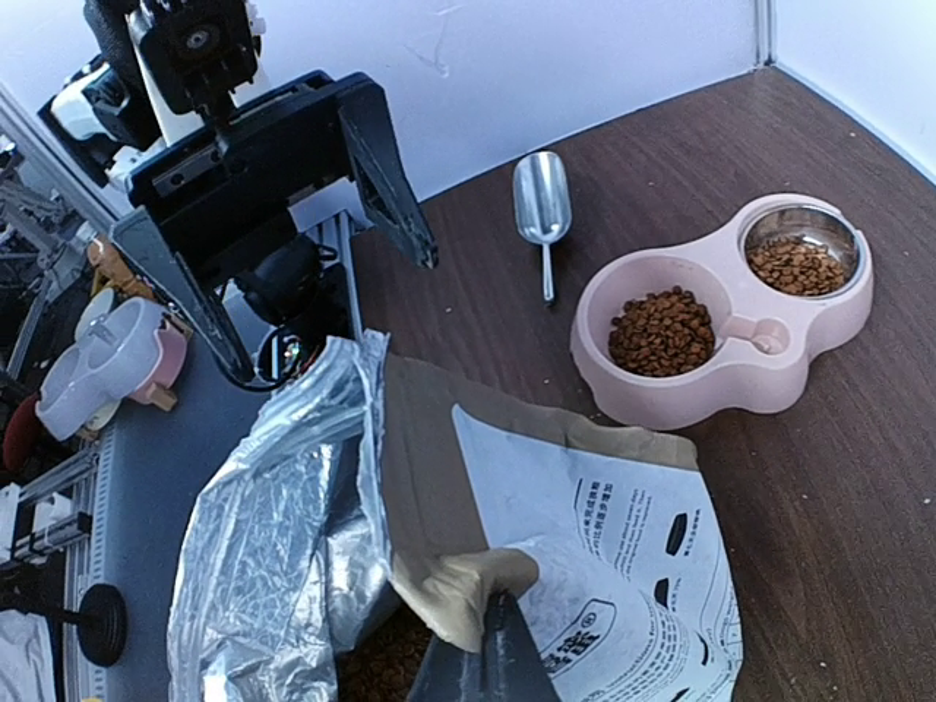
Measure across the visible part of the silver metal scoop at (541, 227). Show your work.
True size ≈ 5.4 cm
Edges: (519, 230), (571, 225)
Size in the image = √((571 - 519)² + (230 - 225)²) = 52 px
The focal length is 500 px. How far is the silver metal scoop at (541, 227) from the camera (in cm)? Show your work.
Depth = focal length · true size / size in the image = 500 · 5.4 / 52 = 51.9 cm
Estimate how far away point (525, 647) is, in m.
0.070
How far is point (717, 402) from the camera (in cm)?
36.4
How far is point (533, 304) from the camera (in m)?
0.493
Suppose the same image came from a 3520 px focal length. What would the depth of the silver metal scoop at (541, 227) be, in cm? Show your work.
Depth = focal length · true size / size in the image = 3520 · 5.4 / 52 = 365.5 cm
